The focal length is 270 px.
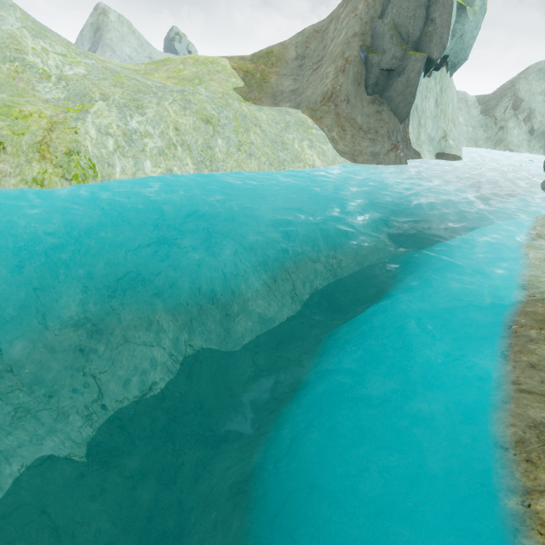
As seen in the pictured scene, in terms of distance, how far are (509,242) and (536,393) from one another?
9731 mm

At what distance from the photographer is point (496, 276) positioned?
32.1 feet

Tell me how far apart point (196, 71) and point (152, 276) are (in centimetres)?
2388

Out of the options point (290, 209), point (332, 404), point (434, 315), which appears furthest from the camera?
point (290, 209)

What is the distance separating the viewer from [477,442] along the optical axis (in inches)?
193

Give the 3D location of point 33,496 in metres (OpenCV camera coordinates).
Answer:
(-7.36, 6.92, 8.40)

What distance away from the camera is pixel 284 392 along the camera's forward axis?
10.6 metres

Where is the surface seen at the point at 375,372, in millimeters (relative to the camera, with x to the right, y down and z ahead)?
(2846, 2775, 7559)

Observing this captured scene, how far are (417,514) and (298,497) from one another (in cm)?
253

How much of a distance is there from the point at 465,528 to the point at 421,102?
113 ft

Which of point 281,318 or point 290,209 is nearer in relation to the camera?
point 281,318

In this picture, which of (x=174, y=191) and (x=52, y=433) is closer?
(x=52, y=433)

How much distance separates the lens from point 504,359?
6191 millimetres

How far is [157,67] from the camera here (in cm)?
2631

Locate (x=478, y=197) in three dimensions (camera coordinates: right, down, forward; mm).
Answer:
(26697, -9783, 35375)

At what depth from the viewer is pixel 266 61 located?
99.8ft

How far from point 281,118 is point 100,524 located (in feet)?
81.9

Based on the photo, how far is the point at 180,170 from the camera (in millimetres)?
16141

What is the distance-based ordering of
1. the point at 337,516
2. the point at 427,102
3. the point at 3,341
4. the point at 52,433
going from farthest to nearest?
1. the point at 427,102
2. the point at 3,341
3. the point at 52,433
4. the point at 337,516

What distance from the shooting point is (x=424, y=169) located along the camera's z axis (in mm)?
27688

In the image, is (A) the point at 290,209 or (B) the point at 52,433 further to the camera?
(A) the point at 290,209

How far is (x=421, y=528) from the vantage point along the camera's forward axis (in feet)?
14.5

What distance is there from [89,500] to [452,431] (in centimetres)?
1170
